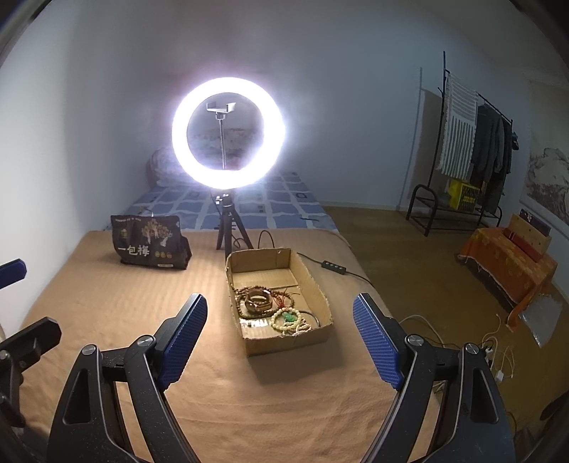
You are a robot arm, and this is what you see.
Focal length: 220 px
Next: the spot at (x=336, y=174) or the spot at (x=239, y=326), which is closer to the camera? Answer in a sentence.
Between the spot at (x=336, y=174) and the spot at (x=239, y=326), the one closer to the camera is the spot at (x=239, y=326).
Looking at this photo, what's the depth of the spot at (x=466, y=207)? Measure in centimetres. Answer in a sentence.
The spot at (x=466, y=207) appears at a camera distance of 159 cm.
Depth to the spot at (x=281, y=66), please. Measure in centimetres. Answer in a sentence.
The spot at (x=281, y=66) appears at a camera distance of 132 cm.
